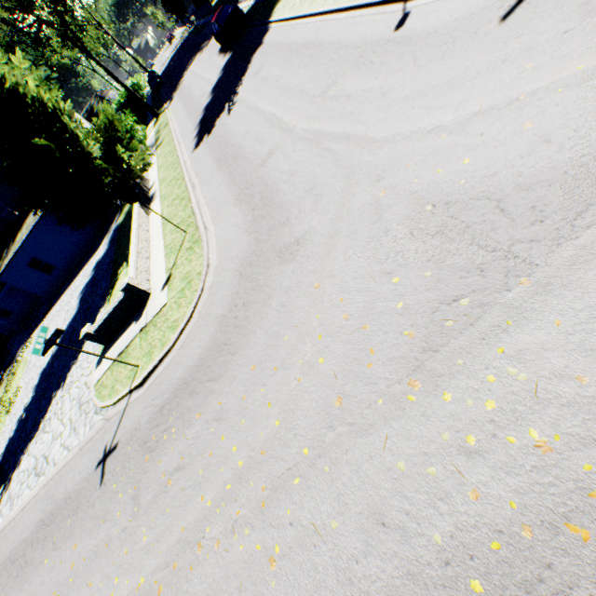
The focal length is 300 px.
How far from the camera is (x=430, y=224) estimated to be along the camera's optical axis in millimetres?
4629

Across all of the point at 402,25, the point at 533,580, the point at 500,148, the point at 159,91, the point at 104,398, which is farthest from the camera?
the point at 159,91

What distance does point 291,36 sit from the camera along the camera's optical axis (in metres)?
13.6

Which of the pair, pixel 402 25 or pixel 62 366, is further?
pixel 62 366

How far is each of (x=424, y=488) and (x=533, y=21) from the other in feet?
24.5

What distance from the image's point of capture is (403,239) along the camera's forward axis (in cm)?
482

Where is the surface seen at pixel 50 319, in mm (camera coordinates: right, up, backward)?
(-17190, -1522, -20719)

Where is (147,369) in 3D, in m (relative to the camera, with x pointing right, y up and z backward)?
(-4.18, -1.98, -8.29)

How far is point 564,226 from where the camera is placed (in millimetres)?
3477

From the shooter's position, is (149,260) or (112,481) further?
(149,260)

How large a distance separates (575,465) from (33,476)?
14.8 metres

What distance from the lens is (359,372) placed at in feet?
14.1

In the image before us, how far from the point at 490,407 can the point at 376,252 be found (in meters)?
2.79

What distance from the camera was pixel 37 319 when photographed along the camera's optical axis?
24.2 metres

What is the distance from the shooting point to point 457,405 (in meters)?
3.38

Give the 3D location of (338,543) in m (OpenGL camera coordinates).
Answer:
(0.48, -2.92, -3.55)

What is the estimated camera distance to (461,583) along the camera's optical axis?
2768 mm

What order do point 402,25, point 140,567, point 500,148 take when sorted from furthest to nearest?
point 402,25, point 140,567, point 500,148

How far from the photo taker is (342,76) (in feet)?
28.6

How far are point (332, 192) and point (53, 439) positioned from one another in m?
12.6

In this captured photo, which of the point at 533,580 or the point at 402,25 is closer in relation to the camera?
the point at 533,580

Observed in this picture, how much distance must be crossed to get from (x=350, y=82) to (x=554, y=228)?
281 inches

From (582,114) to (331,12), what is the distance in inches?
466
